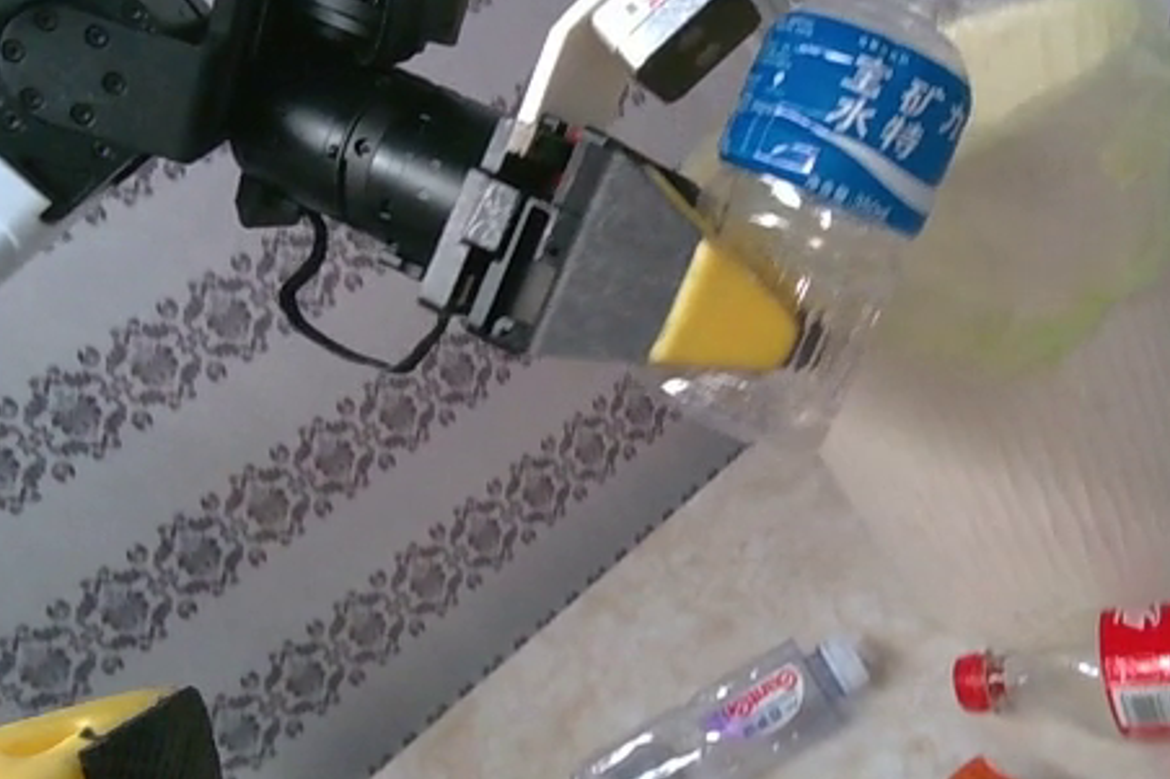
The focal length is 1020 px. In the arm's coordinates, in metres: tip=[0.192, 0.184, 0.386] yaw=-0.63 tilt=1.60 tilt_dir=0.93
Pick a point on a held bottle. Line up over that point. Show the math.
Held bottle: pixel (842, 164)
Where the gripper would land: below the image
Offset right in the image ≈ 0.036 m
Offset up in the image ≈ 0.201 m
Image right, in the arm's axes = (cos(yaw), sin(yaw)) = (cos(-0.63), sin(-0.63)) = (0.808, -0.589)
Image up, in the arm's axes = (-sin(yaw), cos(yaw)) = (0.589, 0.808)
Move = offset right × image right + offset up × image up = 0.036 × (0.808, -0.589) + 0.201 × (0.589, 0.808) = (0.147, 0.141) m
Goal = tip + move = (0.192, 0.184) + (0.147, 0.141) = (0.339, 0.325) m
Distance to move = √(0.147² + 0.141²) = 0.204 m
Already lined up (within 0.02 m)? 0.204 ≥ 0.02, so no
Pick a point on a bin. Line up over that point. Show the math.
Bin: pixel (1096, 423)
Where the gripper would land: below the image
Offset right in the image ≈ 0.099 m
Offset up in the image ≈ 0.362 m
Image right, in the arm's axes = (cos(yaw), sin(yaw)) = (cos(-0.63), sin(-0.63)) = (0.808, -0.589)
Image up, in the arm's axes = (-sin(yaw), cos(yaw)) = (0.589, 0.808)
Move = offset right × image right + offset up × image up = 0.099 × (0.808, -0.589) + 0.362 × (0.589, 0.808) = (0.293, 0.234) m
Goal = tip + move = (0.192, 0.184) + (0.293, 0.234) = (0.485, 0.418) m
Distance to move = √(0.293² + 0.234²) = 0.375 m
Already lined up (within 0.02 m)? 0.375 ≥ 0.02, so no
